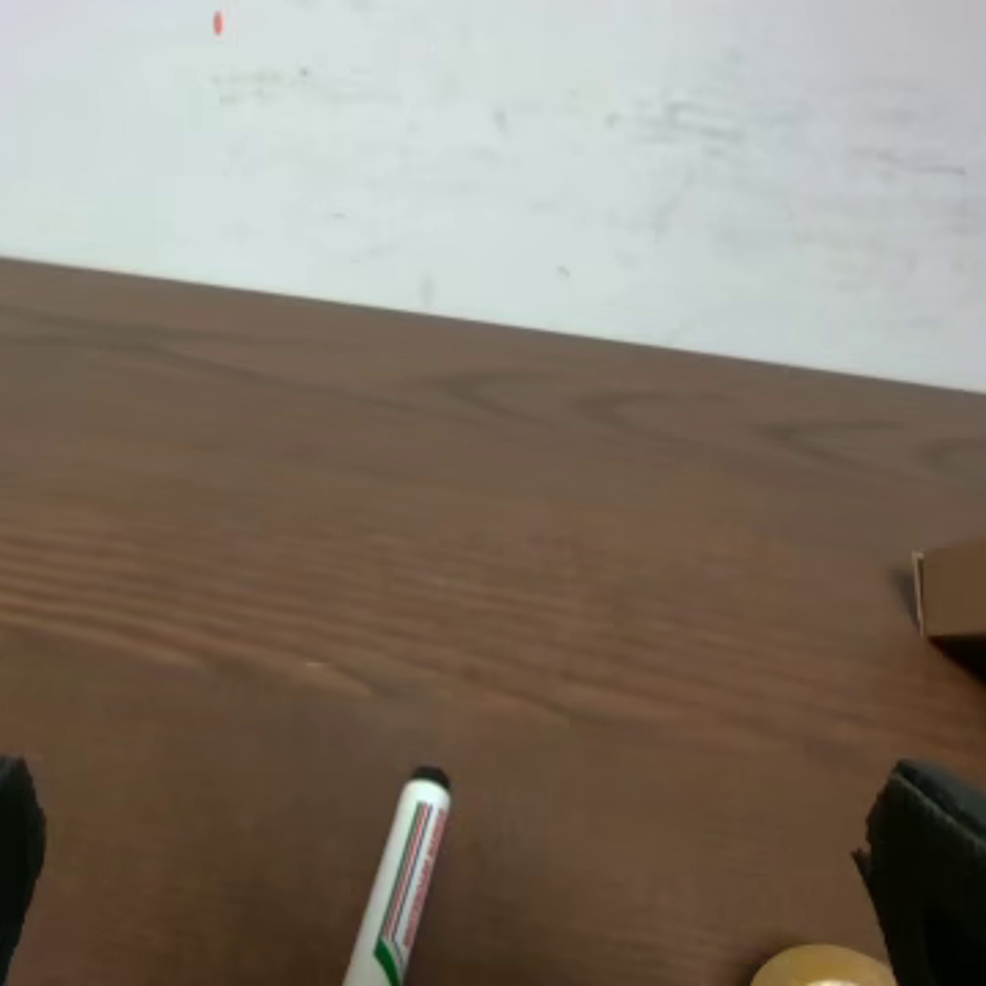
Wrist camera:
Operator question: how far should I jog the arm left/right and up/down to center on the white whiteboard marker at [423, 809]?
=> Just 0.6 cm left and 13.2 cm down.
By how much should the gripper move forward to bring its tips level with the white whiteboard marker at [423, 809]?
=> Estimated 12.9 cm.
